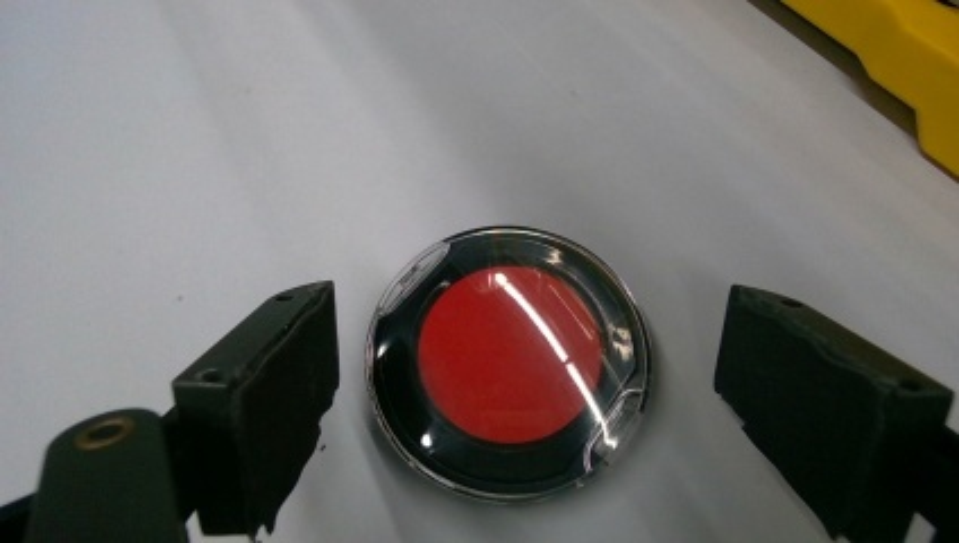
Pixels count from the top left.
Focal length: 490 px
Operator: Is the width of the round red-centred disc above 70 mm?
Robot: no
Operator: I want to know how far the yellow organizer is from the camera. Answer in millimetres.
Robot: 131
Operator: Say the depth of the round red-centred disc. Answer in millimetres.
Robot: 112
